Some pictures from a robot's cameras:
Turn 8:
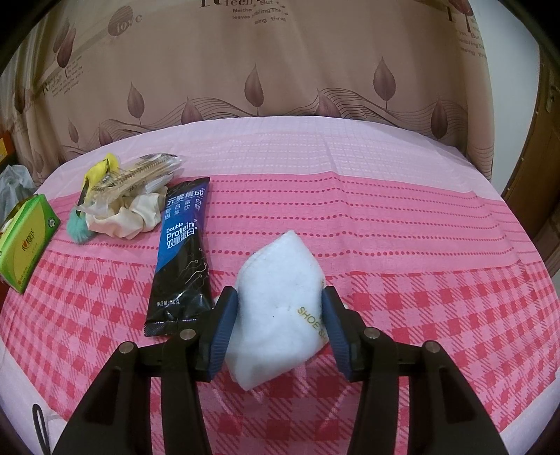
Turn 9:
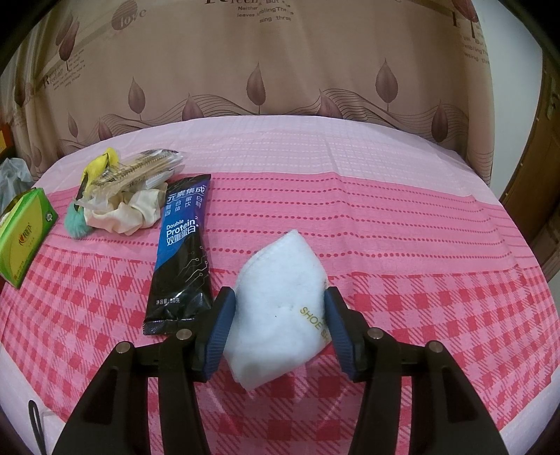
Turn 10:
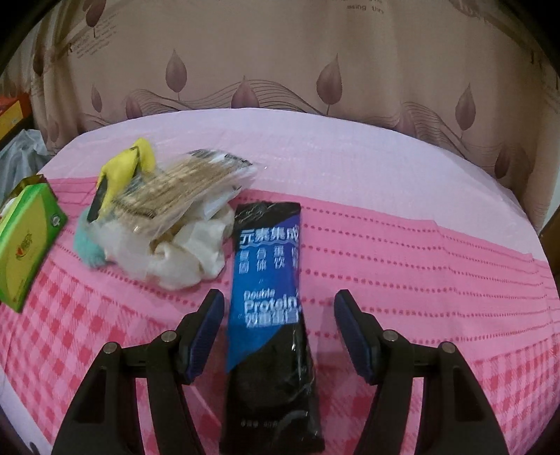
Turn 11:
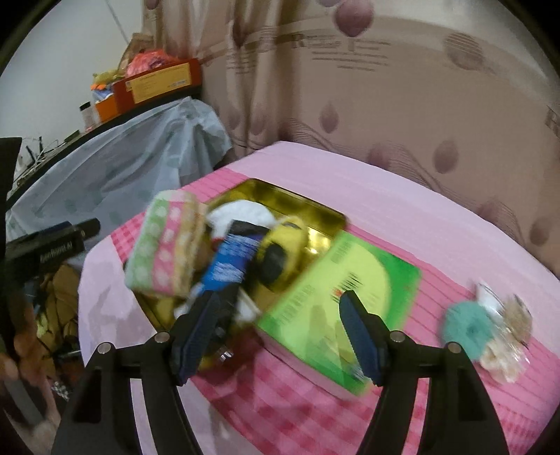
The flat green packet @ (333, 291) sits 15.5 cm from the camera.
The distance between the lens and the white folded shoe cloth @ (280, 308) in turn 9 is 10.6 cm.
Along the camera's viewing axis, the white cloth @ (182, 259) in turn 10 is 11.3 cm out.
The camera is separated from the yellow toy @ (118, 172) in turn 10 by 11.2 cm.
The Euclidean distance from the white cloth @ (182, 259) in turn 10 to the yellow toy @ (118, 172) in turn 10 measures 7.8 cm.
